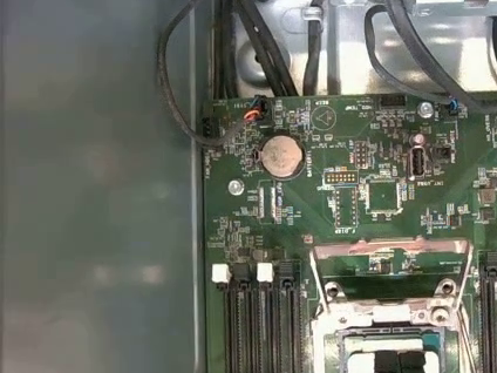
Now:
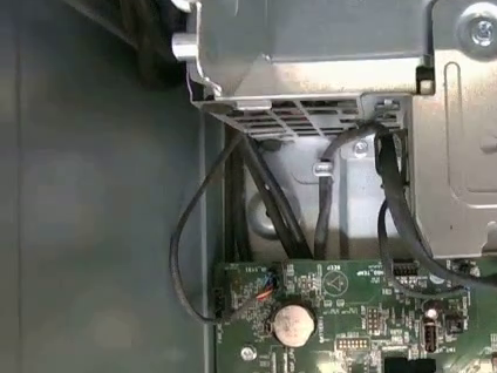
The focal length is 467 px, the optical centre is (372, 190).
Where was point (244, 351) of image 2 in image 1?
[232, 185]
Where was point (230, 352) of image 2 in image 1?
[218, 188]
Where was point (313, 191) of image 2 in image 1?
[302, 40]
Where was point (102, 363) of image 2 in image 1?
[87, 94]
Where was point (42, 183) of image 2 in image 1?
out of view
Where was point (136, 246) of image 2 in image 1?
[123, 16]
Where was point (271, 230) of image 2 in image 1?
[260, 76]
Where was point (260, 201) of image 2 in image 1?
[250, 46]
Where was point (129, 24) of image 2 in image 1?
out of view
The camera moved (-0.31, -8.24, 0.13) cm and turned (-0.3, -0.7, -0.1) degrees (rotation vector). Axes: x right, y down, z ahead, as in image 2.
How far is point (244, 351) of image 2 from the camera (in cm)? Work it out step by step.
Match in image 1: (232, 185)
Lens distortion: small
With the camera's turn undone = (232, 185) rotated by (0.3, 0.7, 0.1) degrees = (238, 182)
Shift in y = 182 − 351 = -169 px
Pixels from centre = 182 − 190 = -8 px
Depth = (focal length × move down − pixels from centre × move ahead) ÷ shift = (467 × (-8.24) − (-8) × 0.13) ÷ (-169) = (-3848.08 − (-1.04)) ÷ (-169) = -3847.04 ÷ (-169) = 22.8 cm
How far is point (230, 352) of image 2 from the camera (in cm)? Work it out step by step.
Match in image 1: (218, 188)
Lens distortion: small
With the camera's turn undone = (218, 188) rotated by (0.3, 0.7, 0.1) degrees = (224, 185)
Shift in y = 185 − 352 = -167 px
Pixels from centre = 185 − 190 = -5 px
Depth = (focal length × move down − pixels from centre × move ahead) ÷ shift = (467 × (-8.24) − (-5) × 0.13) ÷ (-167) = (-3848.08 − (-0.65)) ÷ (-167) = -3847.43 ÷ (-167) = 23.0 cm
